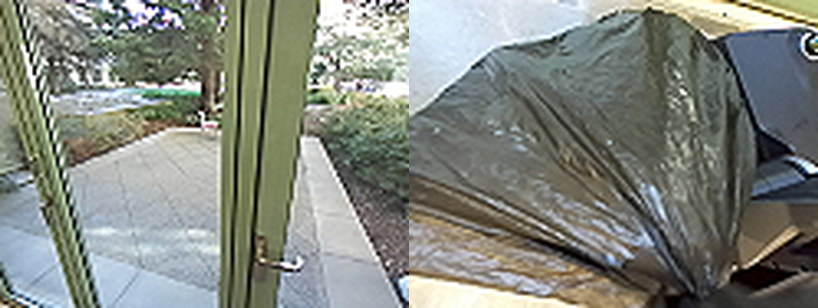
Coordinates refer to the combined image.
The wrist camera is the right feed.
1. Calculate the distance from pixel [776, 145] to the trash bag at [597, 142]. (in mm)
464 mm.
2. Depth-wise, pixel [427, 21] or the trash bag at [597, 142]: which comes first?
The trash bag at [597, 142].
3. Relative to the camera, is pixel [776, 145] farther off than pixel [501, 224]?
Yep.
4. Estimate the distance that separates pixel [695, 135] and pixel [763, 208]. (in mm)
186 mm.
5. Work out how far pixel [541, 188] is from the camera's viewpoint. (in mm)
141 mm.
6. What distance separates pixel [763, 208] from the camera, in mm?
292 mm.
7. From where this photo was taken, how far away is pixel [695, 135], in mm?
156 mm.
